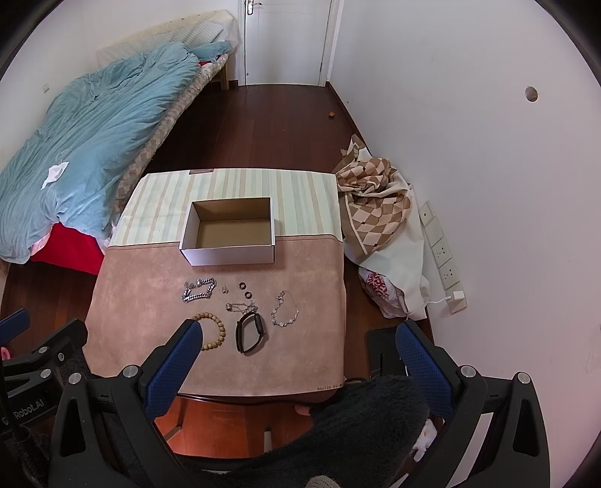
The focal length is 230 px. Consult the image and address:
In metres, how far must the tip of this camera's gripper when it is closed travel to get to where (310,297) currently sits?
0.324

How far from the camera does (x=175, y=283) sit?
0.434 metres

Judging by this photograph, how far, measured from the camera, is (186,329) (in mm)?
97

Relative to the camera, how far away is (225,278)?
1.483ft

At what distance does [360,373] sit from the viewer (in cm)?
77.6

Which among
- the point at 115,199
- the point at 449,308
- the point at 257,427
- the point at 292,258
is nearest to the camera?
the point at 292,258

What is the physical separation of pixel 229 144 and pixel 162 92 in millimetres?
688

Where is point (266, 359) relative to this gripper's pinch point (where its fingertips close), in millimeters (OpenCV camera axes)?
(-59, 150, 255)

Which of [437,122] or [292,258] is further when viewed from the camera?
[437,122]

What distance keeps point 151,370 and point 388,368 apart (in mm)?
899

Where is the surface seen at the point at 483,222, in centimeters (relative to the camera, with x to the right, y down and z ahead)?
(56.2, -9.9, 53.5)

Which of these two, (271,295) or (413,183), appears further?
(413,183)

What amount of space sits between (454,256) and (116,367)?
101.3cm

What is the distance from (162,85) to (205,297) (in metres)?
1.038

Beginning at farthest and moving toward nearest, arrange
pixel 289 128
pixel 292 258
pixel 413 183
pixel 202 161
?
pixel 289 128, pixel 202 161, pixel 413 183, pixel 292 258

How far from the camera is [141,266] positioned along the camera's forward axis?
1.451 feet

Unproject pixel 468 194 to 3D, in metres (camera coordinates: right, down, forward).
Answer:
(0.552, -0.198, 0.583)

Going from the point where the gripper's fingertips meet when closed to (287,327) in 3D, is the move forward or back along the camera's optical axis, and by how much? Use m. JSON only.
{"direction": "forward", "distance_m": 0.287}

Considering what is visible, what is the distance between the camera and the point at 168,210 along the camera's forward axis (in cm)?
52.4

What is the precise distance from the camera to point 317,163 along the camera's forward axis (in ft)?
4.401

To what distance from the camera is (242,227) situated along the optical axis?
1.679ft

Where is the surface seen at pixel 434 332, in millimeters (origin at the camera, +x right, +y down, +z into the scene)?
(541, 309, 776)

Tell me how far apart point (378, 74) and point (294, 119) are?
30.80 inches

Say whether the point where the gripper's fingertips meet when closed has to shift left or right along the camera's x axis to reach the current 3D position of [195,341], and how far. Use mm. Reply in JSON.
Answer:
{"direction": "left", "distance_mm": 52}

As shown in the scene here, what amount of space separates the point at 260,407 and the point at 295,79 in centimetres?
276.6

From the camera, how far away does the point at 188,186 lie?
0.569 metres

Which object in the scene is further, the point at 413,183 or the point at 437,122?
the point at 413,183
